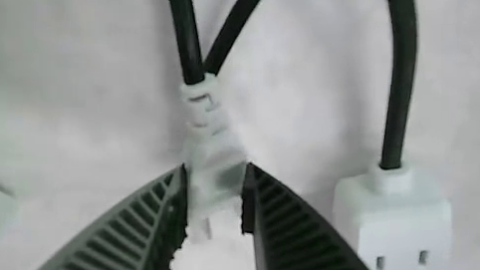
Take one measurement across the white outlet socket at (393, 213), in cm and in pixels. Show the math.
True size ≈ 3.5 cm
Opposite edges: (362, 175), (438, 269)
Apparent size = sqrt((438 - 362)^2 + (269 - 175)^2) = 121 px
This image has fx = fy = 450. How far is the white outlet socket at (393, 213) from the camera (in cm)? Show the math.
Depth = focal length * true size / apparent size = 450 * 3.5 / 121 = 13.0 cm
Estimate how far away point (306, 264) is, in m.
0.092
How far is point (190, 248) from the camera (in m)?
0.165
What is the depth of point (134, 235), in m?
0.099
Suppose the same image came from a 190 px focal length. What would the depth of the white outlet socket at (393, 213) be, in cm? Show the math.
Depth = focal length * true size / apparent size = 190 * 3.5 / 121 = 5.5 cm
